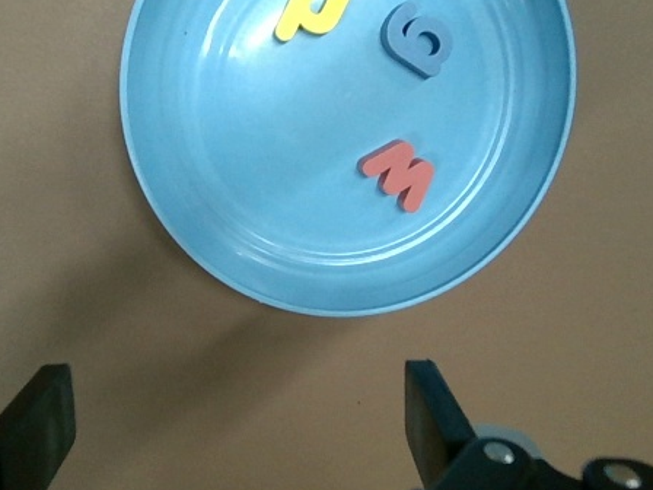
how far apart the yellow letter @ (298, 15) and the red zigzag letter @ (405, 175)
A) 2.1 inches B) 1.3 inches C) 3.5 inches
C
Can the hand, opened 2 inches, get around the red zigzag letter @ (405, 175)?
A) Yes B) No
A
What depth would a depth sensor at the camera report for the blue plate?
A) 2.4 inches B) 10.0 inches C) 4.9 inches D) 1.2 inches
B
